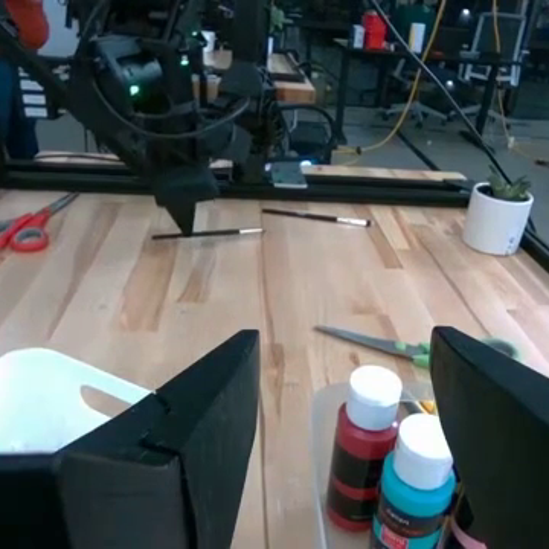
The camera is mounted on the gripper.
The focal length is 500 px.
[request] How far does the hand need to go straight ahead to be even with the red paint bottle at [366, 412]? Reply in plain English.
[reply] Along the tool axis, the red paint bottle at [366, 412] sits beyond the tool tip by 0.107 m.
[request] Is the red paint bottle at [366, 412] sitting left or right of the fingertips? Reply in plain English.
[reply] In the photo, the red paint bottle at [366, 412] is found to the right of the gripper.
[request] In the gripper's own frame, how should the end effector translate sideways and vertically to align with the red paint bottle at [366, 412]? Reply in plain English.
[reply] In the end effector's frame, pointing the fingers straight at the red paint bottle at [366, 412] calls for a shift of 0.017 m to the right and 0.094 m down.
